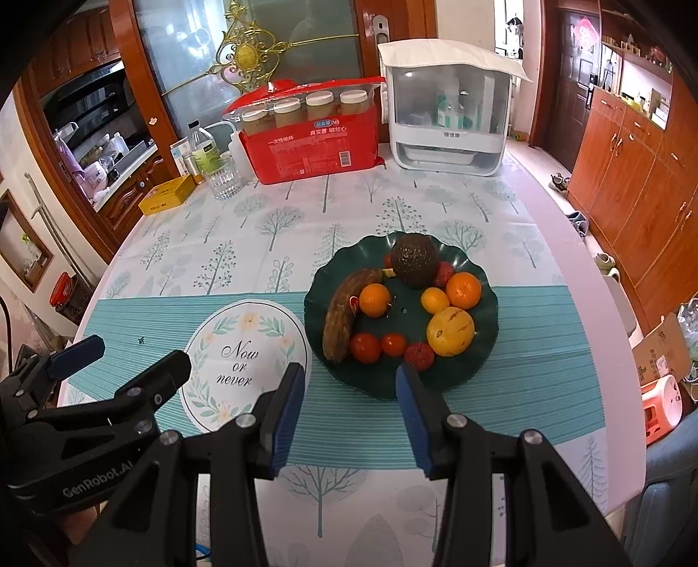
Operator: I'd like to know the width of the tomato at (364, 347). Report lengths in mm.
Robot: About 34 millimeters
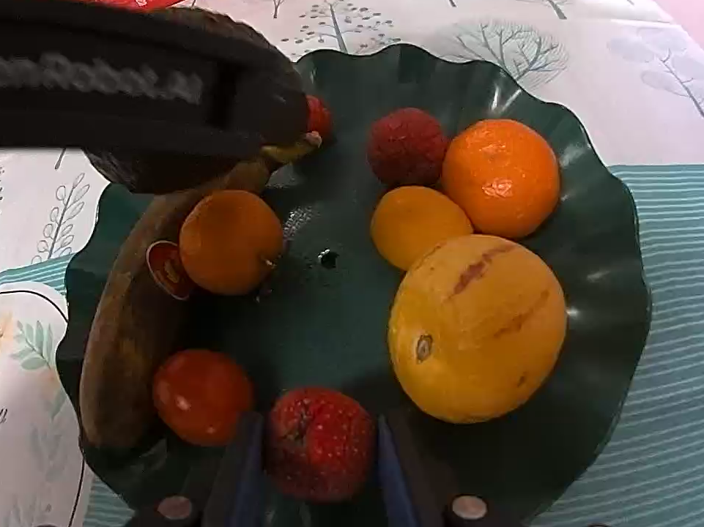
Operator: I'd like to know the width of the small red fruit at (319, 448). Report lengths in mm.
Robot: About 28 millimeters
